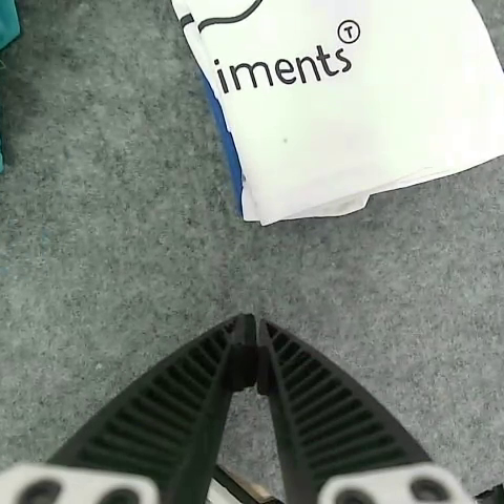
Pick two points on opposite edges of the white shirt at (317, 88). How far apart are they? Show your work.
Real span ≈ 14.7 cm
Endpoints: (215, 121), (488, 34)
Span in pixels = sqrt((488 - 215)^2 + (121 - 34)^2) = 287 px
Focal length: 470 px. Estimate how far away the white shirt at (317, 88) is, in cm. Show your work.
Depth = focal length * real span / span in pixels = 470 * 14.7 / 287 = 24.1 cm
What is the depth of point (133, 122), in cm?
25.4
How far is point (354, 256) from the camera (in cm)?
27.6
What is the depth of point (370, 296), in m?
0.278
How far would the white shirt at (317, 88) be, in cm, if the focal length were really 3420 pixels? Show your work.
Depth = focal length * real span / span in pixels = 3420 * 14.7 / 287 = 175.2 cm
